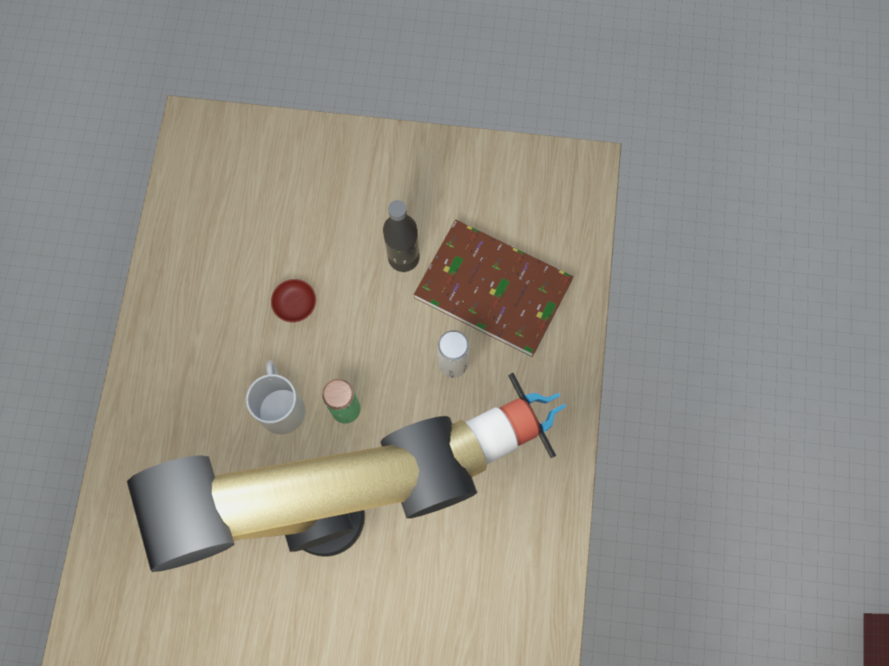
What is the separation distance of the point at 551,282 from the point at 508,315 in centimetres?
10.2

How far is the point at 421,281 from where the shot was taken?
1.781 m

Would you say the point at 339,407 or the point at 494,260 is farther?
the point at 494,260

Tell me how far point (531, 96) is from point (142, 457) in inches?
59.74

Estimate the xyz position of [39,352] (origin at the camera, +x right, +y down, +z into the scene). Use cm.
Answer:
(-104.1, 5.0, 249.6)

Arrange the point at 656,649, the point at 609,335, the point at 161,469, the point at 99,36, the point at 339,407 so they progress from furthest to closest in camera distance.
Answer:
the point at 99,36, the point at 609,335, the point at 656,649, the point at 339,407, the point at 161,469

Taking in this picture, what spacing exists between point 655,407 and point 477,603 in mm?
969

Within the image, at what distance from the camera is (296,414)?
65.56 inches

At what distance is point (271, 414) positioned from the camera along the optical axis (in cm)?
173.4

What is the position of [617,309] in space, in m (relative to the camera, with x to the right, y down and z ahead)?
(0.449, -0.062, 2.518)

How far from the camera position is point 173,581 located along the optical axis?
5.447 feet

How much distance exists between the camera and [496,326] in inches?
69.15

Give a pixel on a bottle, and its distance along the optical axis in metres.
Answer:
(401,238), 1.660 metres

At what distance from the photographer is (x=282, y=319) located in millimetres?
1764

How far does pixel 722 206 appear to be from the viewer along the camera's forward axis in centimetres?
259.3

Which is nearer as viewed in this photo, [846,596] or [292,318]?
[292,318]

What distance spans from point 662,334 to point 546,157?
2.635 feet

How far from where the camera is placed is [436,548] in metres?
1.672

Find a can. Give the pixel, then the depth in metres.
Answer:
(453, 353), 1.628 metres
